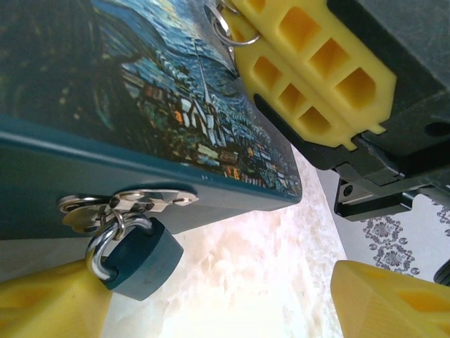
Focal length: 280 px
1. In this picture, how far from the camera is the metal hasp (cm)? Roughly is fine. Write numbers in words.
six centimetres
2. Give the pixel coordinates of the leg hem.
no leg hem in view
